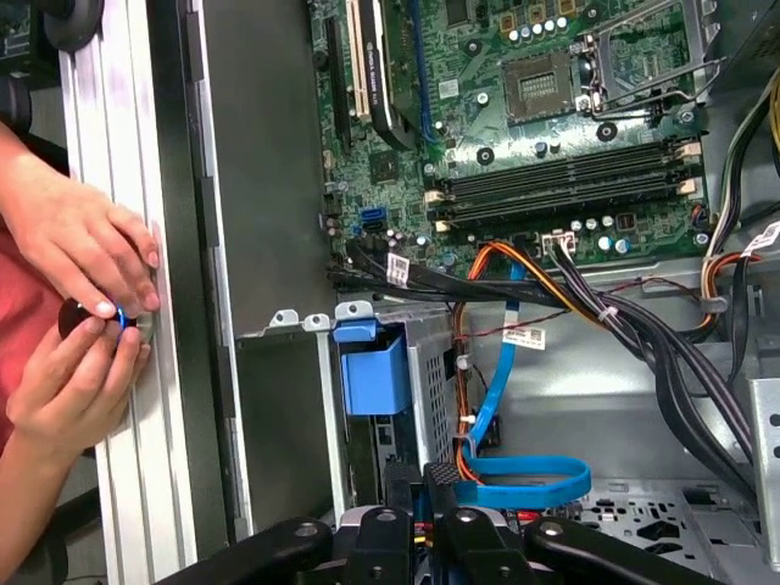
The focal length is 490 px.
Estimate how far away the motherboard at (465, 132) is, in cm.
31.9
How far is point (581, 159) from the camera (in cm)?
29.5
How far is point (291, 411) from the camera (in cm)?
29.0
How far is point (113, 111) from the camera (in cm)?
46.5
